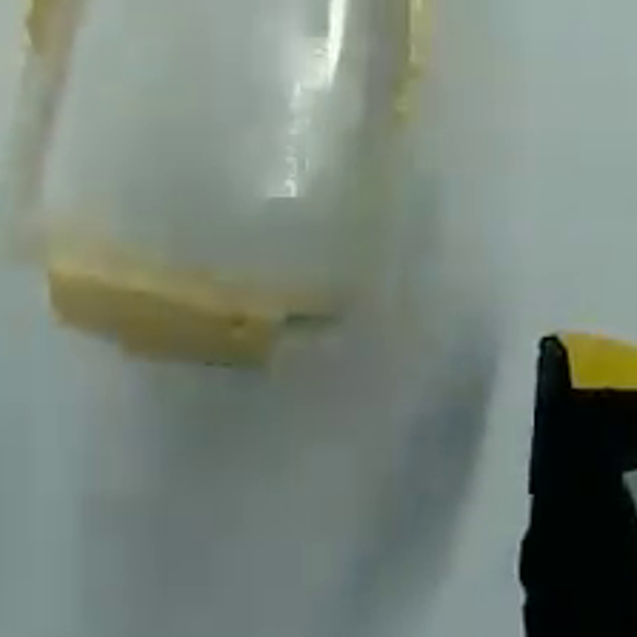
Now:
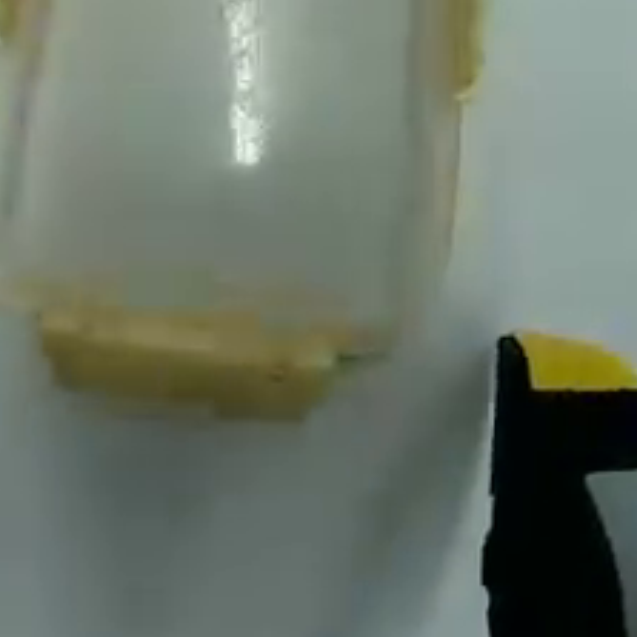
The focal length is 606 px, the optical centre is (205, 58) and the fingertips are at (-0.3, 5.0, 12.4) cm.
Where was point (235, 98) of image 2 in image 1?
[223, 108]
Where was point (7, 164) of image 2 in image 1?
[34, 152]
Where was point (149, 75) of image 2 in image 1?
[153, 86]
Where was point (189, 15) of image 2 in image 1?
[192, 40]
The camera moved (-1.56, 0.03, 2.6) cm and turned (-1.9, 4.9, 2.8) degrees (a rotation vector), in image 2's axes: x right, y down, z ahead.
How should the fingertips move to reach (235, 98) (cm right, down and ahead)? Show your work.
Match in image 1: (223, 108)
Lens distortion: small
With the camera's turn undone = (223, 108) rotated by (1.9, -4.9, -2.8) degrees = (173, 88)
Parallax in x = 173 − 235 = -62 px
Pixels from centre = 173 − 205 = -32 px
Depth = (focal length × move right − pixels from centre × move ahead) / parallax = (606 × (-1.56) − (-32) × 2.6) / (-62) = (-945.36 − (-83.2)) / (-62) = -862.16 / (-62) = 13.9 cm
Right of the camera = (x − centre x) × depth / focal length = (235 − 205) × 13.9 / 606 = 0.7 cm
Down from the camera = (y − centre y) × depth / focal length = (98 − 58) × 13.9 / 606 = 0.9 cm
Offset = (right, down, depth) − fingertips = (0.7, 0.9, 13.9) − (-0.3, 5.0, 12.4) = (1.0, -4.1, 1.5) cm
Would the fingertips close on that exact spot? no
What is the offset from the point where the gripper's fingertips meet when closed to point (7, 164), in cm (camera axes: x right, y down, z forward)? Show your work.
Match in image 1: (34, 152)
Lens distortion: too large to triangulate
Depth ≈ 14.0 cm
Right of the camera ≈ -4.8 cm
Down from the camera ≈ 2.6 cm
Offset = (right, down, depth) − fingertips = (-4.8, 2.6, 14.0) − (-0.3, 5.0, 12.4) = (-4.5, -2.4, 1.6) cm
Would the fingertips close on that exact spot? no
